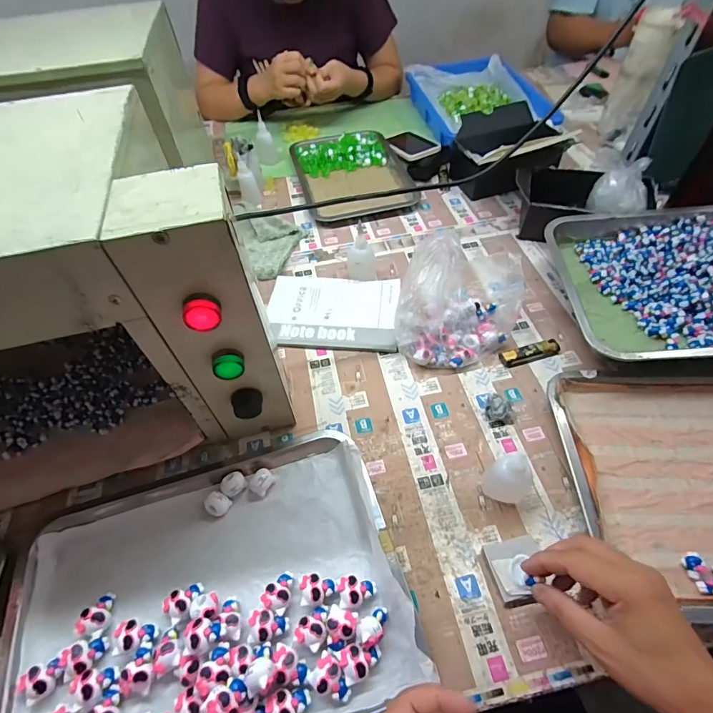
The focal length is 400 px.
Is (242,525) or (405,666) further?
(242,525)

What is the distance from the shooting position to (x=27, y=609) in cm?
36.1

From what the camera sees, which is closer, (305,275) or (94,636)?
(94,636)

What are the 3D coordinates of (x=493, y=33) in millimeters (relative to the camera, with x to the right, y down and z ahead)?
(567, -1334, 1692)

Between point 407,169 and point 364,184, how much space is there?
0.288 ft

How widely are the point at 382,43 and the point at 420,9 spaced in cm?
114.8

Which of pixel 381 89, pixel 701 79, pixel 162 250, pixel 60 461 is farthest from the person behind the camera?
pixel 381 89

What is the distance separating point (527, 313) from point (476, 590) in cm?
38.0

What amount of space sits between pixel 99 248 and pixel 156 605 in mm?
321

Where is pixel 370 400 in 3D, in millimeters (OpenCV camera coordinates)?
(18, 56, 502)

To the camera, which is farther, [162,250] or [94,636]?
[94,636]

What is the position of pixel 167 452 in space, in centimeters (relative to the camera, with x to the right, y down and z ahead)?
(-21.3, 10.9, 44.8)

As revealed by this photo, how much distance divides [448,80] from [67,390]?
1.035 meters

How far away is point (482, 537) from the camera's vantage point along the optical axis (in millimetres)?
396

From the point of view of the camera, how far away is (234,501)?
0.422 metres

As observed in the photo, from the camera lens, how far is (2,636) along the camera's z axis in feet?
1.133

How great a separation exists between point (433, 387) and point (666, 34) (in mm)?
680

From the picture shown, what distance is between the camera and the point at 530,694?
1.041 ft

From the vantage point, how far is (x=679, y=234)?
56.1 cm

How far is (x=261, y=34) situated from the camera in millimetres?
954

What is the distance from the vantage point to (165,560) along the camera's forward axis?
39.2 cm

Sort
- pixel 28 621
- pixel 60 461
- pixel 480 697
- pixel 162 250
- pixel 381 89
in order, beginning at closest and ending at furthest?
1. pixel 162 250
2. pixel 480 697
3. pixel 28 621
4. pixel 60 461
5. pixel 381 89

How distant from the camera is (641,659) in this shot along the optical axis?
25.1cm
